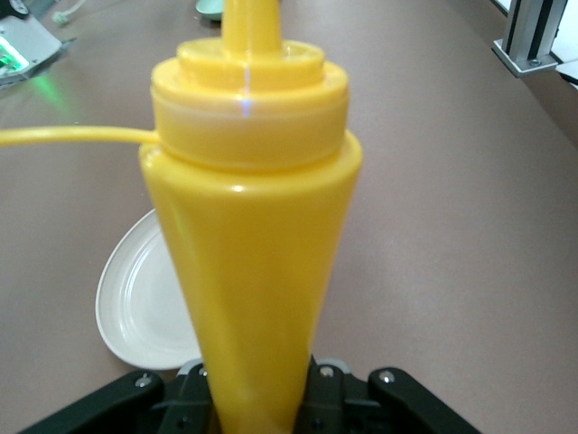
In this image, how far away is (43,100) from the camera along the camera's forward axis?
2.458 ft

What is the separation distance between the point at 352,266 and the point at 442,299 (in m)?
0.08

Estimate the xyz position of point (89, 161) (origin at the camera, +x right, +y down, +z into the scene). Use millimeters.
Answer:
(-316, -89, 544)

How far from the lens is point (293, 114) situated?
68 millimetres

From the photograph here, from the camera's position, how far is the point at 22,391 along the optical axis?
32.3 centimetres

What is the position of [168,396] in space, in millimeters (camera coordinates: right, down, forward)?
(-37, 54, 106)

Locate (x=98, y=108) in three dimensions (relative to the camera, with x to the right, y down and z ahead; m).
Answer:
(-0.364, -0.209, 0.656)

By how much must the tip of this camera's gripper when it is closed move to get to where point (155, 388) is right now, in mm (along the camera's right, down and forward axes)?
(-32, -6, -55)

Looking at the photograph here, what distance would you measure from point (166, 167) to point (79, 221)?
46.2cm

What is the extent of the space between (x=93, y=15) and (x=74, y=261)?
1006mm

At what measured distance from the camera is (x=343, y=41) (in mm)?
565

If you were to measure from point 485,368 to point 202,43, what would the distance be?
0.26 metres

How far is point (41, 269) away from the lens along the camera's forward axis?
1.377 ft

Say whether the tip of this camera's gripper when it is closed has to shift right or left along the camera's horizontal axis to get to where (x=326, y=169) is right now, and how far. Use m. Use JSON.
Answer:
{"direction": "right", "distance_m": 0.025}

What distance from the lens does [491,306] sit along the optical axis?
0.859ft

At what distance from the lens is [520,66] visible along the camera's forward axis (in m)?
0.41

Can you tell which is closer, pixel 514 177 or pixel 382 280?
pixel 382 280

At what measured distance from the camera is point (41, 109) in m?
0.72

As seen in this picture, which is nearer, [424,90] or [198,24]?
[424,90]

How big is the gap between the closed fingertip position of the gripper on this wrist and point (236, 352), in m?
0.08

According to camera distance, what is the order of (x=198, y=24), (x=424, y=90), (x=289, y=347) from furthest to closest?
(x=198, y=24), (x=424, y=90), (x=289, y=347)

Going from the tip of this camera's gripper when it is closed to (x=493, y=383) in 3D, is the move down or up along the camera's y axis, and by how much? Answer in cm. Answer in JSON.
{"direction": "down", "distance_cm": 5.1}

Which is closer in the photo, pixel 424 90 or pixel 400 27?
pixel 424 90

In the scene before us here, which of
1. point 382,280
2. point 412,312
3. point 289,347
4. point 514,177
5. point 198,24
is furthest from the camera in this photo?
point 198,24

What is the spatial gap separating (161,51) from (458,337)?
0.77 metres

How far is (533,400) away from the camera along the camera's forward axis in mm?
221
